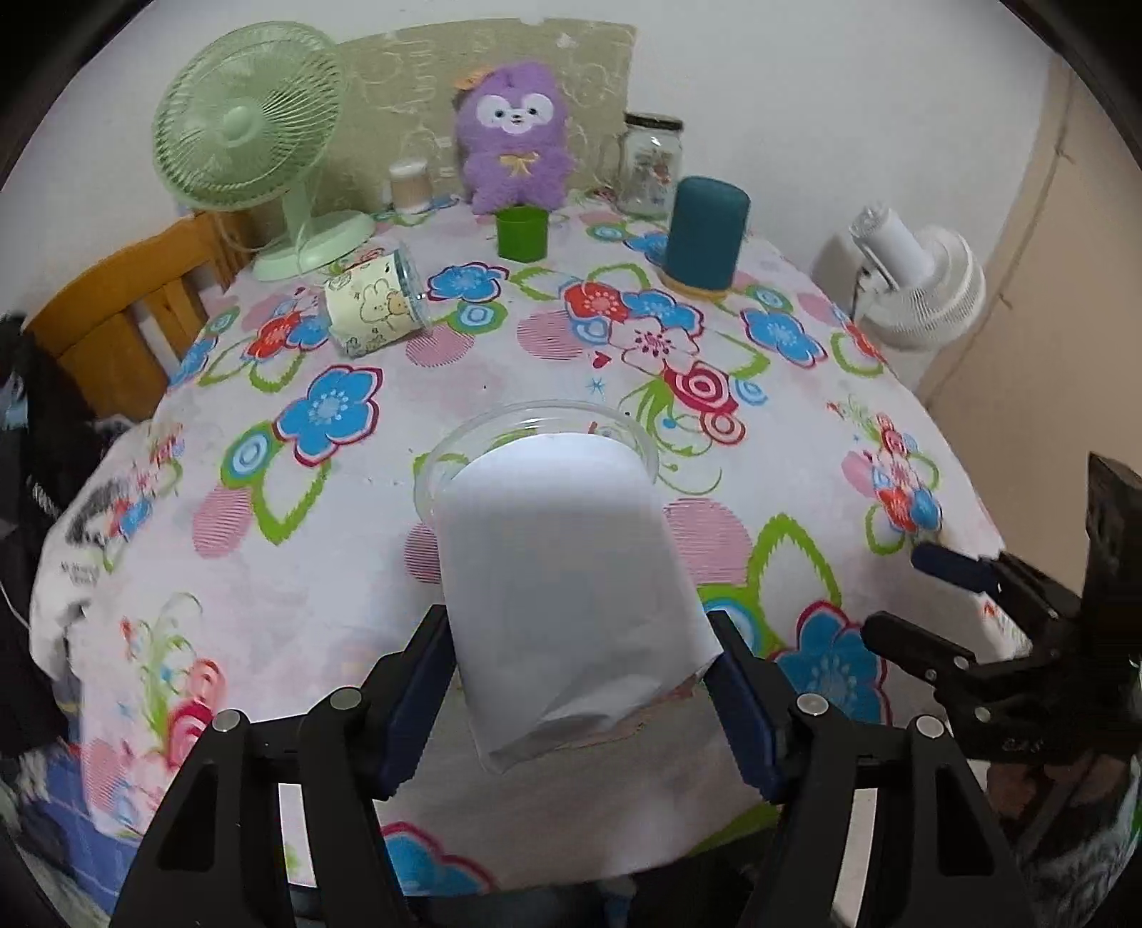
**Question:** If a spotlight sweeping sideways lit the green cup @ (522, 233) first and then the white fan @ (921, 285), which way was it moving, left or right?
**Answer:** right

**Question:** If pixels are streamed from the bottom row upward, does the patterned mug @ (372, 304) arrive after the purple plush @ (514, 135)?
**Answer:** no

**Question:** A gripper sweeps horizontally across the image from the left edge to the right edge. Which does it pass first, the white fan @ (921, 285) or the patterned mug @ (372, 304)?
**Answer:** the patterned mug

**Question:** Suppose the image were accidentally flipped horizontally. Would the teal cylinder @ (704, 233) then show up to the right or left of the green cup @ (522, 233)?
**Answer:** left

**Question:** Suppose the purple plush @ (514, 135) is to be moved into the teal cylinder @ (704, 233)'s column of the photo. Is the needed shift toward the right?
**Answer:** yes

